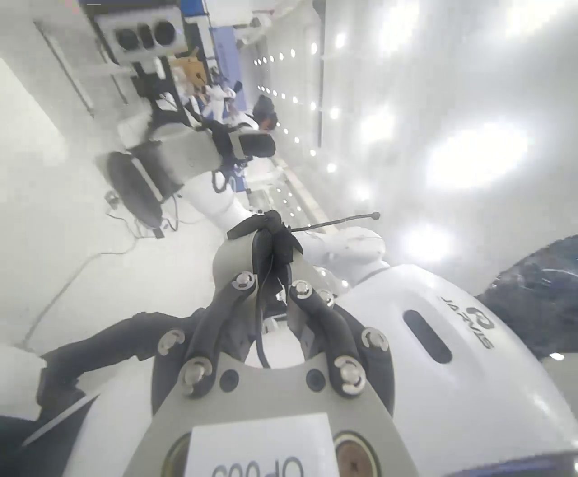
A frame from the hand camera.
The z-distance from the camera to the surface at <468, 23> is 2758 millimetres.
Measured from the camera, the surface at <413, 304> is 294 millimetres away.
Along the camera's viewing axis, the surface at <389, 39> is 3639 millimetres out.
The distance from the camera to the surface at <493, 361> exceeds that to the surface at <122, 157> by 75 millimetres.
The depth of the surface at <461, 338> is 248 millimetres.
